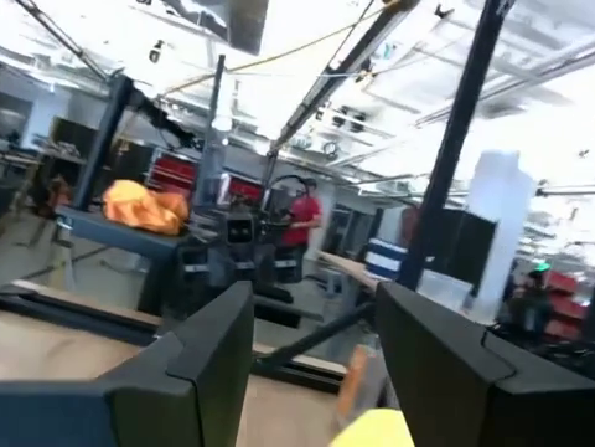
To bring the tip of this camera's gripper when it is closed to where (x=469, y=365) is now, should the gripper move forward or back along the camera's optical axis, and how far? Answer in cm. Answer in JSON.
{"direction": "back", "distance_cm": 4.6}

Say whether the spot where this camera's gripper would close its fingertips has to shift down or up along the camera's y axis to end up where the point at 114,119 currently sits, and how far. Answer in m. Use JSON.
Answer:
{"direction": "up", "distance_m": 0.312}

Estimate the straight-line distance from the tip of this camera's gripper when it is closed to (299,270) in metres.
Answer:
0.539

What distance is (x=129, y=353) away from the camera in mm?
674

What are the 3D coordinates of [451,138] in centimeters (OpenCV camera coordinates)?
(30.4, -16.8, 80.8)

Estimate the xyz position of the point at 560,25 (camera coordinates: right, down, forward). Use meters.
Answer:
(1.917, -1.442, 3.001)

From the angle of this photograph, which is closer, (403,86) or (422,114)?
(403,86)

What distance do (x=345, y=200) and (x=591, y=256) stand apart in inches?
115.96

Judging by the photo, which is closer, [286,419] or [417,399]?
[417,399]

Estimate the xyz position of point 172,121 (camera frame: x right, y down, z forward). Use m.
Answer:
(-0.415, -0.339, 1.318)

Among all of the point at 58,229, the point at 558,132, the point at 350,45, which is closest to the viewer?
the point at 58,229

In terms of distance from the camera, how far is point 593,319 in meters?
2.294

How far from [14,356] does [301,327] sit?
2.481ft

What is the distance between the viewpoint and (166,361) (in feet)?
0.204

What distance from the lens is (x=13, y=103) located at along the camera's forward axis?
460.3 centimetres

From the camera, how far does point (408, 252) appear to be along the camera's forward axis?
811 mm

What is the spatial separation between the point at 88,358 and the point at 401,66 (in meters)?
4.279

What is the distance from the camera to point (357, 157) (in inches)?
219.96

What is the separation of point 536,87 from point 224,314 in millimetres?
4686

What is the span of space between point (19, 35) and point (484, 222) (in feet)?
17.677

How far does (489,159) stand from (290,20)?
2564 mm

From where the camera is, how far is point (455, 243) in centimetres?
380.2

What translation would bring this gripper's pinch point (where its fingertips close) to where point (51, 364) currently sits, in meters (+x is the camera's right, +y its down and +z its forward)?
(-0.362, 0.184, 0.450)

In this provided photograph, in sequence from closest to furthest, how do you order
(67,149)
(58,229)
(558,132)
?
(58,229) → (558,132) → (67,149)

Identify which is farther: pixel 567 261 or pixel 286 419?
pixel 567 261

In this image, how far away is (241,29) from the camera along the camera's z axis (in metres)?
3.672

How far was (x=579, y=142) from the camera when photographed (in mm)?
4706
